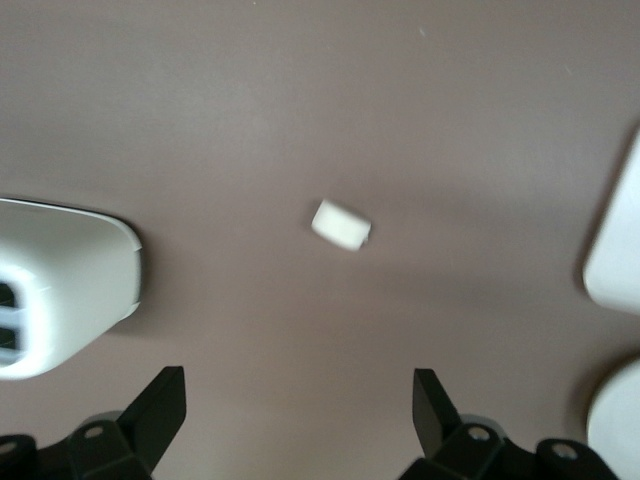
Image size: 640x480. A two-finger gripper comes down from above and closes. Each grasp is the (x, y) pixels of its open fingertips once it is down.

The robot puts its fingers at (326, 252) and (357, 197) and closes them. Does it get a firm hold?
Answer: Yes

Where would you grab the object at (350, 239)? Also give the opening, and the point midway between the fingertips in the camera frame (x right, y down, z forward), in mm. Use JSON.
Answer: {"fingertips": [[331, 245], [352, 204]], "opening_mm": 55, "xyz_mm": [22, -22, 458]}

